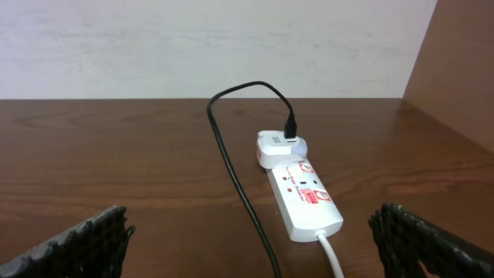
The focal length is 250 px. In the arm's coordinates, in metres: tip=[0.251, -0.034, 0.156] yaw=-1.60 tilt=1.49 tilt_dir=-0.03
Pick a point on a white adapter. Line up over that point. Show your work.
White adapter: at (278, 147)
Going straight down, the gripper lands: below the image
Error right in the image ≈ 0.047 m
Error up in the image ≈ 0.227 m
Image right, in the arm's axes = (cos(yaw), sin(yaw)) = (cos(-1.60), sin(-1.60)) = (-0.029, -1.000)
Image up, in the arm's axes = (-sin(yaw), cos(yaw)) = (1.000, -0.029)
Move = error right × image right + error up × image up = 0.047 × (-0.029, -1.000) + 0.227 × (1.000, -0.029) = (0.226, -0.054) m
Goal = tip + move = (0.251, -0.034) + (0.226, -0.054) = (0.477, -0.088) m
Length of the move = √(0.226² + (-0.054)²) = 0.232 m
Lined up already (within 0.02 m)? 0.232 ≥ 0.02, so no
